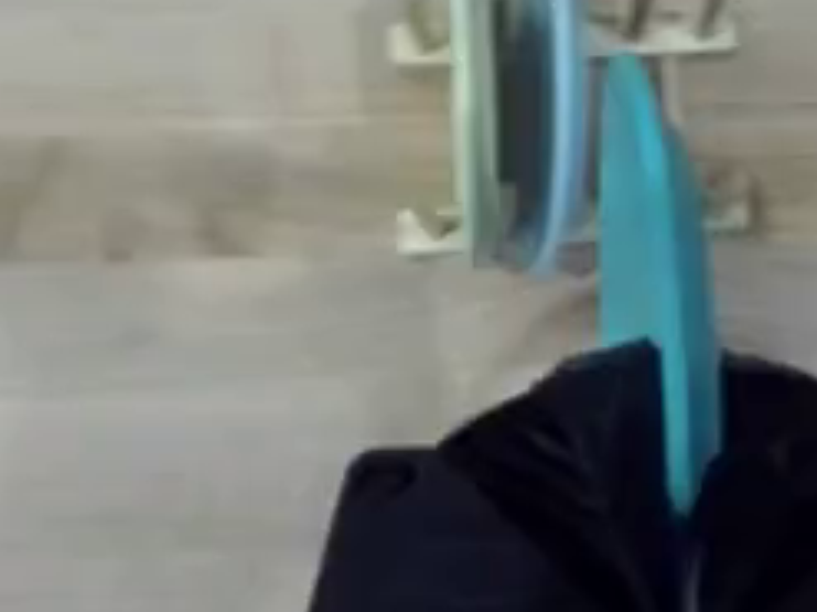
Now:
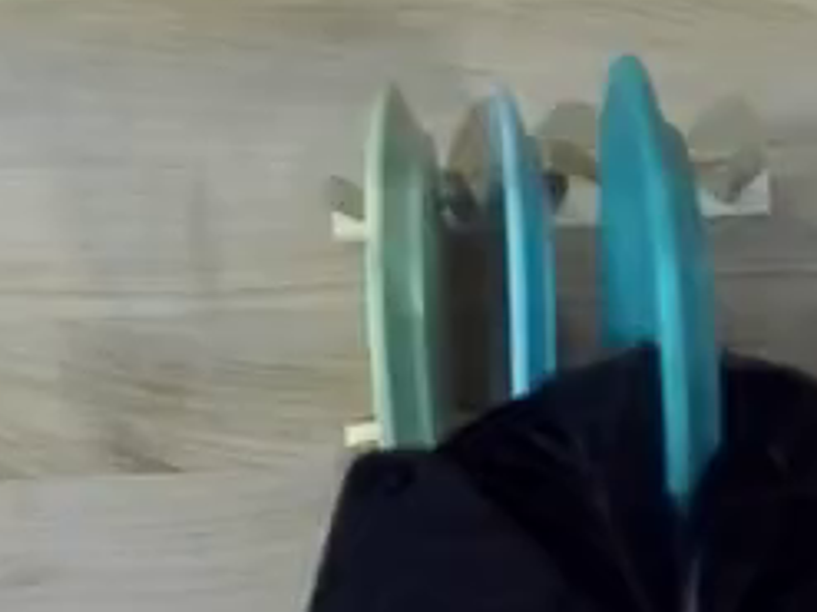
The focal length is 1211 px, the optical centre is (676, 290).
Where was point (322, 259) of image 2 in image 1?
[380, 88]
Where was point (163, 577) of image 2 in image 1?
[250, 339]
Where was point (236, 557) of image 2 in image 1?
[309, 323]
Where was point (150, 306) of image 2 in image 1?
[240, 122]
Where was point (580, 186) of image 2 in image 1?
[586, 29]
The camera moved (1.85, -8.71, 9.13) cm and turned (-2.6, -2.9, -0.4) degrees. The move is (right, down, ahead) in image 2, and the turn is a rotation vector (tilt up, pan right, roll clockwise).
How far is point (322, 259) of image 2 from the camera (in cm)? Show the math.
In image 1: (380, 88)
Lens distortion: small
With the camera's turn undone = (380, 88) rotated by (2.6, 2.9, 0.4) degrees = (444, 32)
Parallax in y = 32 - 259 = -227 px
Pixels from centre = 32 - 290 = -258 px
Depth = (focal length * move down - pixels from centre * move ahead) / parallax = (1211 * (-8.71) - (-258) * 9.13) / (-227) = (-10547.81 - (-2355.54)) / (-227) = -8192.27 / (-227) = 36.1 cm
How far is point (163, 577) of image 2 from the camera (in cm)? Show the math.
In image 1: (250, 339)
Lens distortion: small
With the camera's turn undone = (250, 339) rotated by (2.6, 2.9, 0.4) degrees = (318, 281)
Parallax in y = 281 - 577 = -296 px
Pixels from centre = 281 - 290 = -9 px
Depth = (focal length * move down - pixels from centre * move ahead) / parallax = (1211 * (-8.71) - (-9) * 9.13) / (-296) = (-10547.81 - (-82.17)) / (-296) = -10465.64 / (-296) = 35.4 cm
